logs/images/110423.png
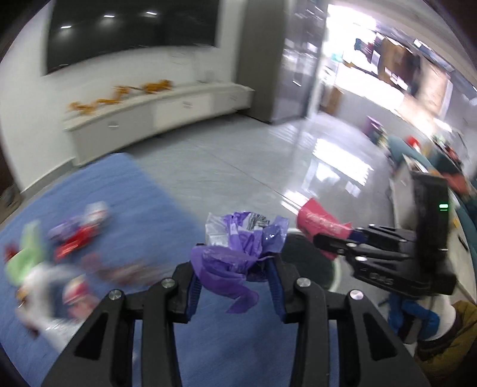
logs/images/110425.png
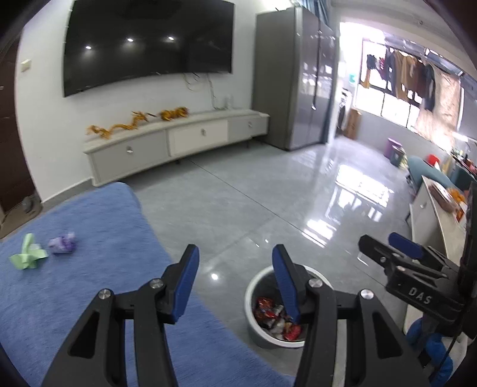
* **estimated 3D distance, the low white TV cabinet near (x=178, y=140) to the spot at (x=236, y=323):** 1.3 metres.
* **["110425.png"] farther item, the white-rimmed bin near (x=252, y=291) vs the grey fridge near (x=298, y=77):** The grey fridge.
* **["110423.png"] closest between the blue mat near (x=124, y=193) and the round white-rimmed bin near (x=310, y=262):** The blue mat.
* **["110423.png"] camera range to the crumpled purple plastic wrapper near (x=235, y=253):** 0.1 metres.
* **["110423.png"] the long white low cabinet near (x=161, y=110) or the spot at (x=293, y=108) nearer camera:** The long white low cabinet near (x=161, y=110).
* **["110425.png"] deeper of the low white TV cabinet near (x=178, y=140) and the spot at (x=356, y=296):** The low white TV cabinet near (x=178, y=140).
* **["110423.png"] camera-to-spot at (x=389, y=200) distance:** 1.2 metres.
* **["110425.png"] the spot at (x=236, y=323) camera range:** 0.6 metres.
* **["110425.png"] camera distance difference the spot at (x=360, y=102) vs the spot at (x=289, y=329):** 2.3 metres.
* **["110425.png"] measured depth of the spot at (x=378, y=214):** 1.1 metres.
